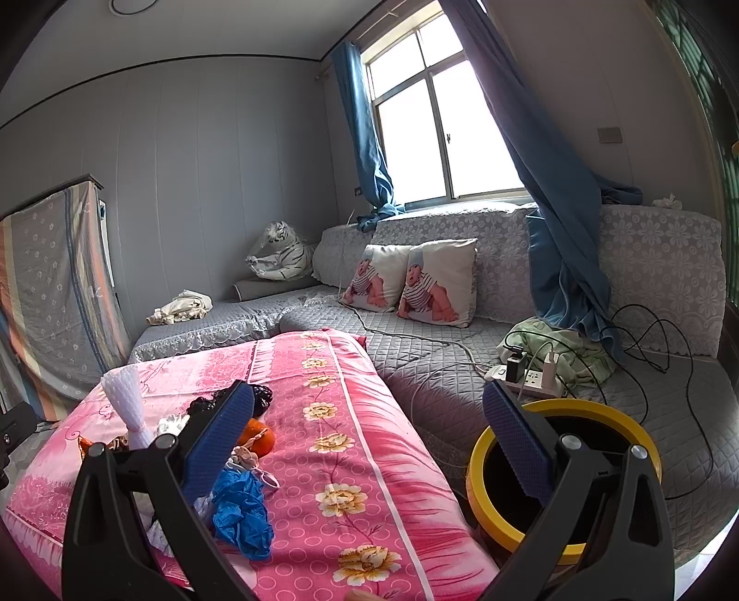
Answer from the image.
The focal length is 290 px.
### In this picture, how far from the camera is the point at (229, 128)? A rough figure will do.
I'd say 82 inches.

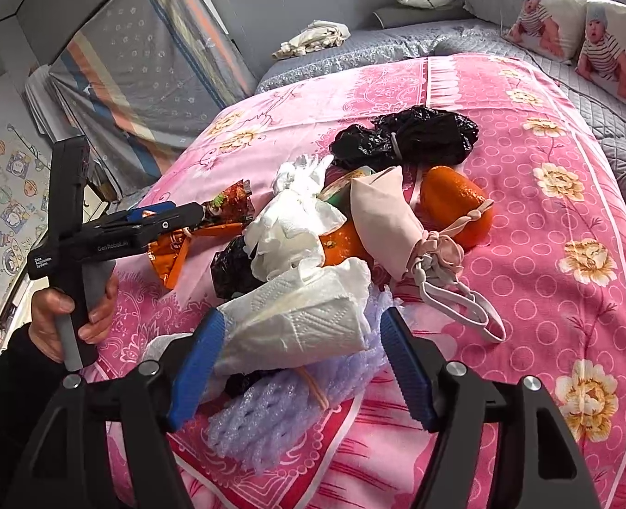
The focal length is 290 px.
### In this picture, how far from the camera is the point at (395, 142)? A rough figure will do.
I'd say 10 inches.

